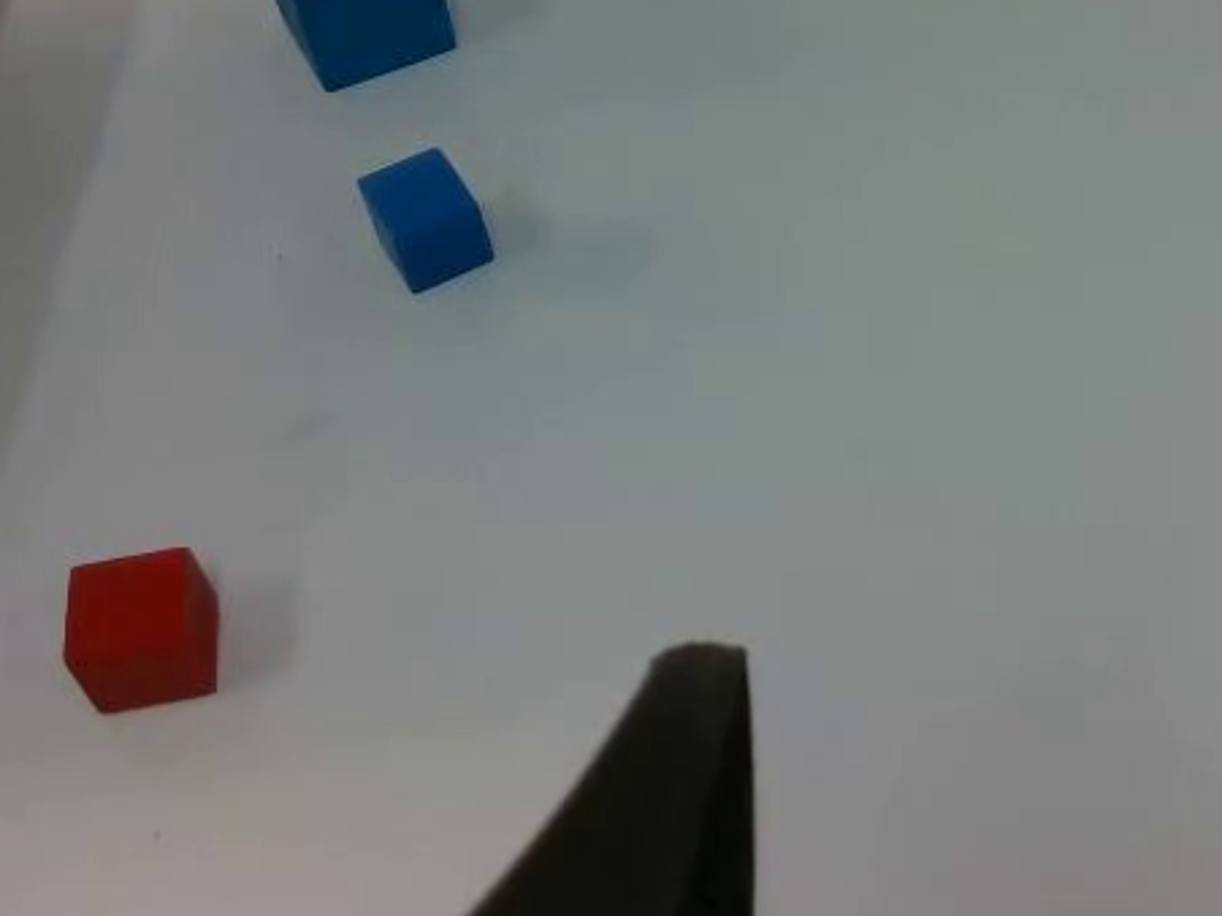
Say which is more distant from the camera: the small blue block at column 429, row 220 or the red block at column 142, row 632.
small blue block
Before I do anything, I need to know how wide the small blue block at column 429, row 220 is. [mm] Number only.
32
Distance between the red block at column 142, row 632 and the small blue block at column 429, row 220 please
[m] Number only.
0.151
